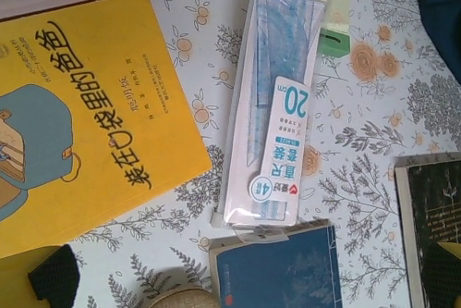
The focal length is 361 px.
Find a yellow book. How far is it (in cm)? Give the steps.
Location: (64, 120)
Opposite edges: (25, 17), (80, 233)
Span in pixels = sqrt((80 - 25)**2 + (233 - 17)**2) = 223 px
Real span ~ 14.4 cm
Distance from the camera = focal length * real span / span in pixels = 361 * 14.4 / 223 = 23.3 cm
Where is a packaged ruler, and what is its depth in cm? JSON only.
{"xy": [276, 111], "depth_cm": 31.7}
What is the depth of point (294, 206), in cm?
33.1
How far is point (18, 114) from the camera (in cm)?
22.3
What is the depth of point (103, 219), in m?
0.245
